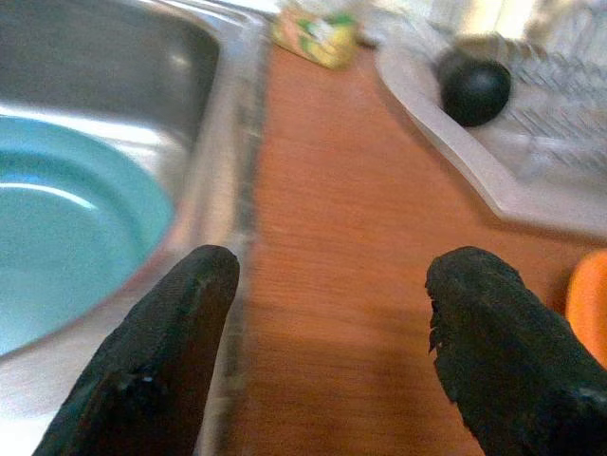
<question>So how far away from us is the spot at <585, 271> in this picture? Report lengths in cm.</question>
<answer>17.4 centimetres</answer>
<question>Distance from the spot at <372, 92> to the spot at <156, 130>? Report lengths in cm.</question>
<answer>22.7 centimetres</answer>
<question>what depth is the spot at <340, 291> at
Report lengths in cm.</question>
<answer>16.7 centimetres</answer>
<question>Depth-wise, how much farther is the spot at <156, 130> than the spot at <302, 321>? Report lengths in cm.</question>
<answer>25.1 centimetres</answer>
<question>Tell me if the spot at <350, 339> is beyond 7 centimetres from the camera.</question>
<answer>yes</answer>
